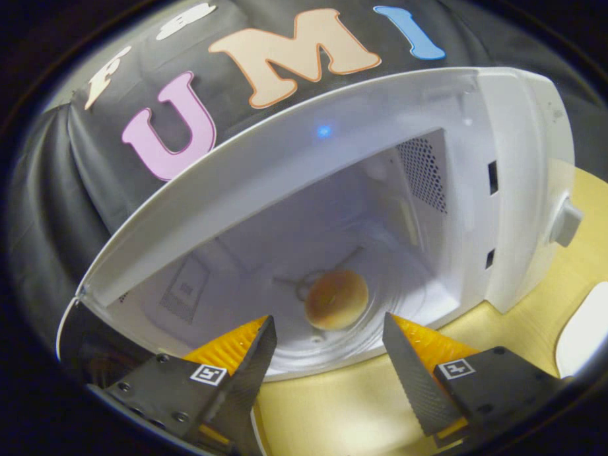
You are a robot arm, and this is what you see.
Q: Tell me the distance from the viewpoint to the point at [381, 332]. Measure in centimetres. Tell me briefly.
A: Looks like 17.2 cm.
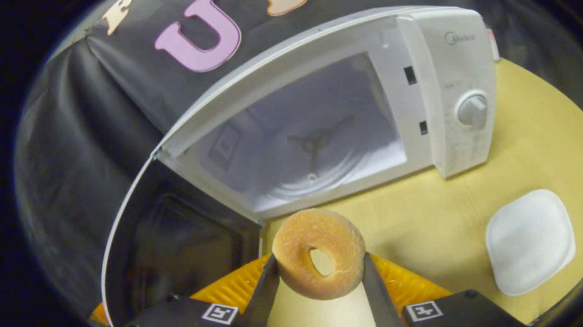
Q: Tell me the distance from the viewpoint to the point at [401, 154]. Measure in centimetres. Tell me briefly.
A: Looks like 26.0 cm.
